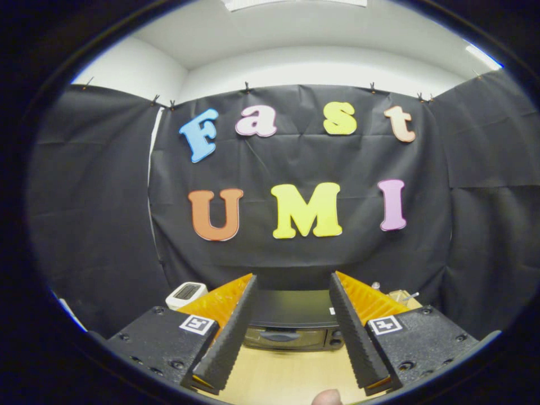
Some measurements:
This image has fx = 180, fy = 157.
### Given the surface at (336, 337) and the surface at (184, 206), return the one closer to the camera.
the surface at (336, 337)

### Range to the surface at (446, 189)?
about 67.2 centimetres

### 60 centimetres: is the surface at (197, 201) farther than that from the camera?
yes

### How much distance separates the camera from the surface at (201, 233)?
about 91.3 centimetres

